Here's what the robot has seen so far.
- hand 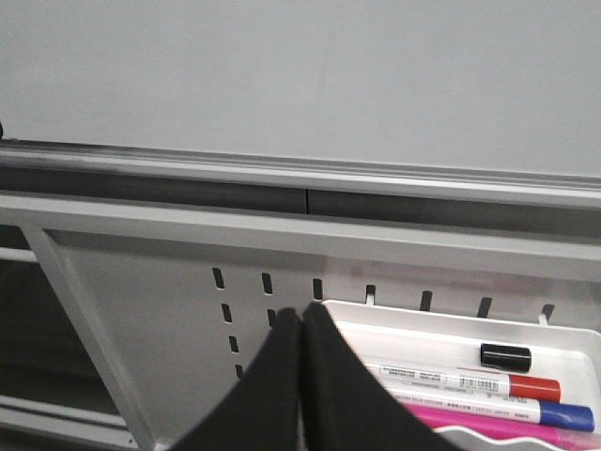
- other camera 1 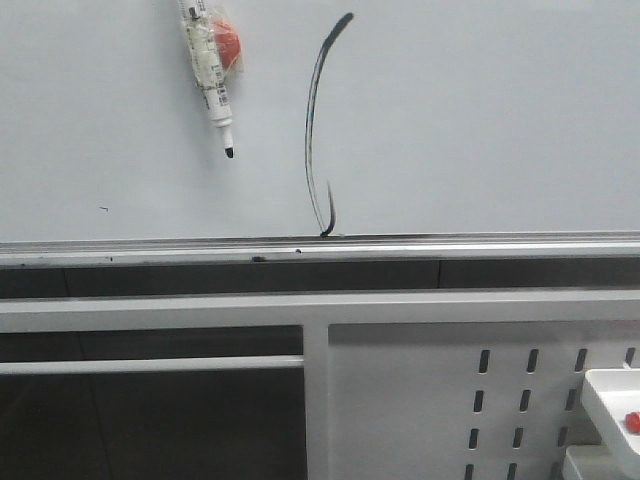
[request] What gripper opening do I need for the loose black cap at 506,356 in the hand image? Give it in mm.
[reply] around 17 millimeters
